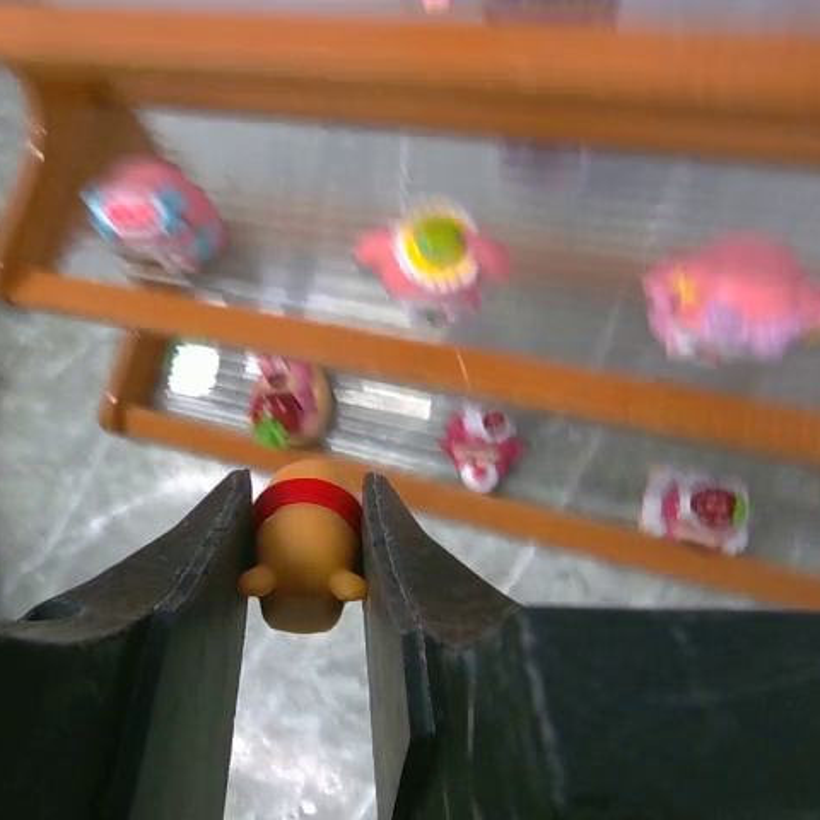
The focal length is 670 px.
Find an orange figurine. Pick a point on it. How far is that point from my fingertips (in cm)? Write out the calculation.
Where the fingertips would meet: pixel (307, 490), depth ≈ 14.9 cm
Orange figurine: pixel (308, 511), depth ≈ 12.9 cm
Ahead = object depth - fingertip depth = 12.9 - 14.9 = -2.0 cm
Right of the fingertips ≈ 0.1 cm
Down from the fingertips ≈ 0.2 cm
Total distance = sqrt(ahead^2 + right^2 + down^2) = sqrt((-2.0)^2 + 0.1^2 + 0.2^2) = 2.0 cm
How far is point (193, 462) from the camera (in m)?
0.478
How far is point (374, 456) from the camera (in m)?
0.447
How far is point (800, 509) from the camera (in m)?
0.378
